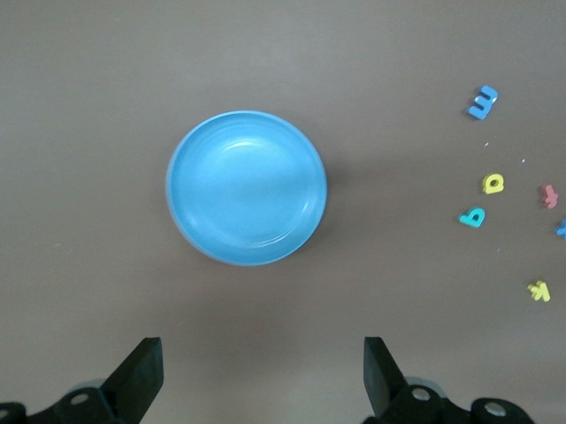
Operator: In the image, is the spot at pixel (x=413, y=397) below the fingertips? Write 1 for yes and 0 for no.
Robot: 1
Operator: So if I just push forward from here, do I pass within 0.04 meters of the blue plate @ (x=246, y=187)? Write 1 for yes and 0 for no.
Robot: 0
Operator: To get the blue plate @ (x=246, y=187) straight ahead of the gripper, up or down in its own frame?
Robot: up
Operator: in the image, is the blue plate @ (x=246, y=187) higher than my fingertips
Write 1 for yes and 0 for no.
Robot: 1
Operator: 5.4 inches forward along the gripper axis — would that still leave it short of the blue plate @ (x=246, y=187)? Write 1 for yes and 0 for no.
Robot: 1
